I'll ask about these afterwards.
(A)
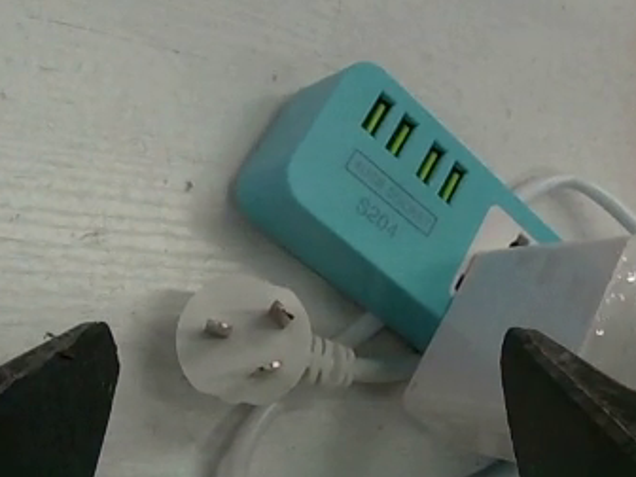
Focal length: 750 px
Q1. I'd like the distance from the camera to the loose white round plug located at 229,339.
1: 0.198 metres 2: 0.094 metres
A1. 1: 0.198 metres

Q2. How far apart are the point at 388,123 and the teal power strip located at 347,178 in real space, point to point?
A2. 0.022 metres

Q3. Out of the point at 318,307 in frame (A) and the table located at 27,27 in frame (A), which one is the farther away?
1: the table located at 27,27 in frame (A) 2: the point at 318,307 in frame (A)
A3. 2: the point at 318,307 in frame (A)

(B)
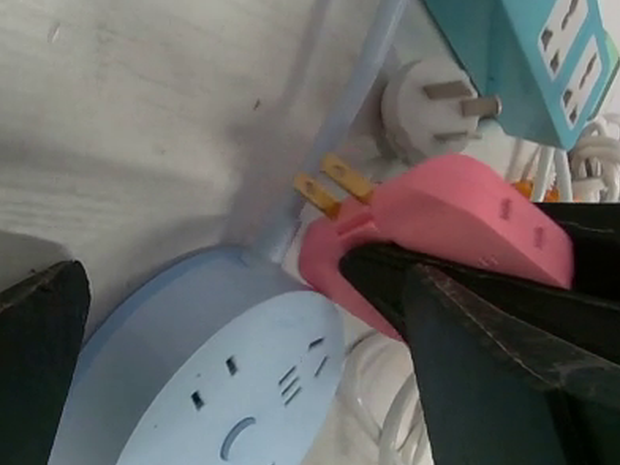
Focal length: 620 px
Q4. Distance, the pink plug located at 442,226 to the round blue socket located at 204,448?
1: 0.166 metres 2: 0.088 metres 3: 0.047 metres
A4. 2: 0.088 metres

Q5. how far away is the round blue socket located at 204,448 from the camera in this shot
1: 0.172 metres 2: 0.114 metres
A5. 1: 0.172 metres

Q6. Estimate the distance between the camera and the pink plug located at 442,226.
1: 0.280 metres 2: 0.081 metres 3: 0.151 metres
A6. 3: 0.151 metres

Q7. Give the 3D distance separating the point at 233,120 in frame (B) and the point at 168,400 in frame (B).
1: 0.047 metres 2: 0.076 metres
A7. 2: 0.076 metres

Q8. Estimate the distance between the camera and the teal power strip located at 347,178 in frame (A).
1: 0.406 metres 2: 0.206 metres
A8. 2: 0.206 metres

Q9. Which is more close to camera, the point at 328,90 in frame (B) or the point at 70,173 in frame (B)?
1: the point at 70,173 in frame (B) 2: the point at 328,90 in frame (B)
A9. 1: the point at 70,173 in frame (B)

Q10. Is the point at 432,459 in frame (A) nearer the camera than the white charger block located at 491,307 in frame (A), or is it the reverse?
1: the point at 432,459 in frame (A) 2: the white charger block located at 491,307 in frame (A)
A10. 2: the white charger block located at 491,307 in frame (A)

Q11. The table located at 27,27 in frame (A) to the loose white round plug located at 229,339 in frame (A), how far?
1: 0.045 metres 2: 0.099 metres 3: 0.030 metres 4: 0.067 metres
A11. 2: 0.099 metres

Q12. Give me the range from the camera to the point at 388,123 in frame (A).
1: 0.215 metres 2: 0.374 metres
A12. 1: 0.215 metres

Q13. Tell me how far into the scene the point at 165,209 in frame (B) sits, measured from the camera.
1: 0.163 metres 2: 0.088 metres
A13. 1: 0.163 metres

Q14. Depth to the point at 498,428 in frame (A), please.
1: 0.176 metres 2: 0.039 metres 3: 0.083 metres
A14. 1: 0.176 metres

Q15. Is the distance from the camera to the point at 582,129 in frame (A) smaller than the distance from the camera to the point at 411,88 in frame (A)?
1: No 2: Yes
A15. 1: No

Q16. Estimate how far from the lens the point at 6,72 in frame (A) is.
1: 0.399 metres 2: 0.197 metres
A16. 2: 0.197 metres

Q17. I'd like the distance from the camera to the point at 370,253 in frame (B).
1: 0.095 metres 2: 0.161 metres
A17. 2: 0.161 metres

